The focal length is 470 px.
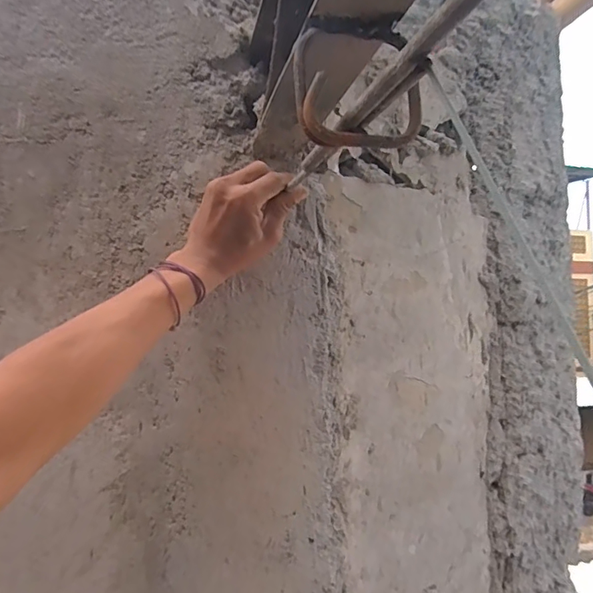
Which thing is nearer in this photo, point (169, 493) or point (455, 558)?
point (169, 493)

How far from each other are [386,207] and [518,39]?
449mm

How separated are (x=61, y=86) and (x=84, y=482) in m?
0.380

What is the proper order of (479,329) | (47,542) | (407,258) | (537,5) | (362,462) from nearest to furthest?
(47,542) < (362,462) < (407,258) < (479,329) < (537,5)

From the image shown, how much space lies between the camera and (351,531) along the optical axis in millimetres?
520

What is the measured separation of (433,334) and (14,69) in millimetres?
547

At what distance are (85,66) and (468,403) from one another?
0.617 metres

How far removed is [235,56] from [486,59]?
438 mm

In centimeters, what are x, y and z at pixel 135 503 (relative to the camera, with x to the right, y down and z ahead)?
(-15.4, 19.9, 45.1)

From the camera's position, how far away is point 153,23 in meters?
0.480

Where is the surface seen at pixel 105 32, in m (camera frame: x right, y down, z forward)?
(-0.191, -0.264, 0.471)

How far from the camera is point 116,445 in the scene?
1.476 ft

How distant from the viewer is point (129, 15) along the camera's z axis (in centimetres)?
47.6

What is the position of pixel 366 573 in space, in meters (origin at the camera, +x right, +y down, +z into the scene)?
(0.079, 0.313, 0.530)

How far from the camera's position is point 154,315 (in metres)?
0.380

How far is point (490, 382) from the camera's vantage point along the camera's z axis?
68.1 cm

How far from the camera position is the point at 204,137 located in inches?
19.12

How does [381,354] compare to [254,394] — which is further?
[381,354]

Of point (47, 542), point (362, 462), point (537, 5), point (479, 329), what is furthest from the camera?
point (537, 5)

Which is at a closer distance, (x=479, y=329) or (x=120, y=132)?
(x=120, y=132)

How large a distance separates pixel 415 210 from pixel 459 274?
0.379ft

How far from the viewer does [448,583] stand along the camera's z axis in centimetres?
61.1

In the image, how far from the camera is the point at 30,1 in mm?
455
